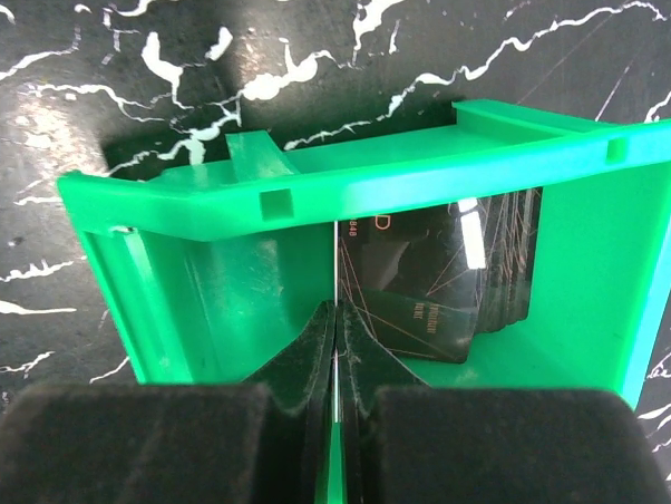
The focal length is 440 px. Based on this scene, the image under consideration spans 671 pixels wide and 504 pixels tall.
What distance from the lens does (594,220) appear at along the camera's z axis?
0.155 m

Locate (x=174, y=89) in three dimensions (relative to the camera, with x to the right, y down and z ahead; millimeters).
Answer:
(-55, -55, 149)

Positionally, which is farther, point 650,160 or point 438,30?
point 438,30

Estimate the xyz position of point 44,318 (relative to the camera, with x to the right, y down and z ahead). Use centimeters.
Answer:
(-11.3, 2.6, 16.9)

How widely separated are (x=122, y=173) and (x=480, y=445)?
6.20 inches

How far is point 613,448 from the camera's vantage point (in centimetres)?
3.0

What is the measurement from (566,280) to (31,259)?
20.5 cm

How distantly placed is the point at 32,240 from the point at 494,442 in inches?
6.87

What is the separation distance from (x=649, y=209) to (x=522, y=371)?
87 millimetres

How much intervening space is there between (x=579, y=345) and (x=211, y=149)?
16.3cm

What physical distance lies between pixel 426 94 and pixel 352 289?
8.3 cm

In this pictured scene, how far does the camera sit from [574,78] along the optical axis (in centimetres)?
19.0

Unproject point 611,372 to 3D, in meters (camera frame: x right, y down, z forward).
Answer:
(0.103, 0.045, 0.160)

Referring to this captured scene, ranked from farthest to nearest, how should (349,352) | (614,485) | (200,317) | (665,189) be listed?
1. (200,317)
2. (665,189)
3. (349,352)
4. (614,485)

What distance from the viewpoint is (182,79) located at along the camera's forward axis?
149mm

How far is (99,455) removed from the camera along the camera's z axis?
0.030 meters

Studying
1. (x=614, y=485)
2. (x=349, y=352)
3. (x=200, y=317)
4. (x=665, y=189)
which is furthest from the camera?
(x=200, y=317)

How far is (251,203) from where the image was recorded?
9.2cm

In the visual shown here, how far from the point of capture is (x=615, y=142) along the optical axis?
109 millimetres

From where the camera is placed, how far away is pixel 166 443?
3.1 centimetres

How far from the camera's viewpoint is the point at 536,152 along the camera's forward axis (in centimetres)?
10.4

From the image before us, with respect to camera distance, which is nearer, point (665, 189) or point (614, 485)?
point (614, 485)
